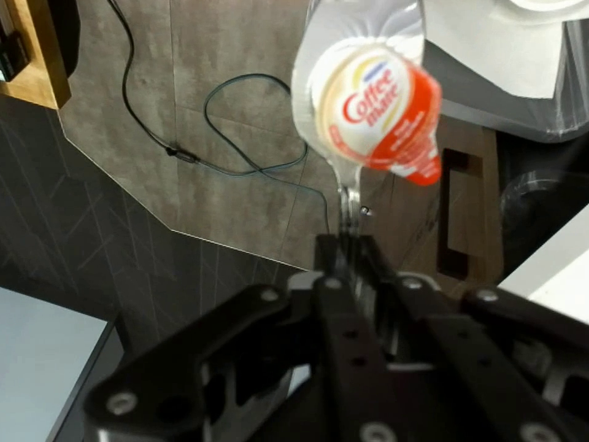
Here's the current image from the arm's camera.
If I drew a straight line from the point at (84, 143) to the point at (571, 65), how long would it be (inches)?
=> Around 62.5 inches
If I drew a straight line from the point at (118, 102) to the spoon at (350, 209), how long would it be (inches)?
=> Around 59.4 inches
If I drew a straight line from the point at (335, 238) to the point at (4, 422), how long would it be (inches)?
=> Around 119.2 inches
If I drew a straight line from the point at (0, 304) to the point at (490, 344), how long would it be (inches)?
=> Around 132.4 inches
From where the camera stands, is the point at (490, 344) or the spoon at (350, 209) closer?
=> The point at (490, 344)
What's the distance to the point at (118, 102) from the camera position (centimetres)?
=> Around 148.5 centimetres
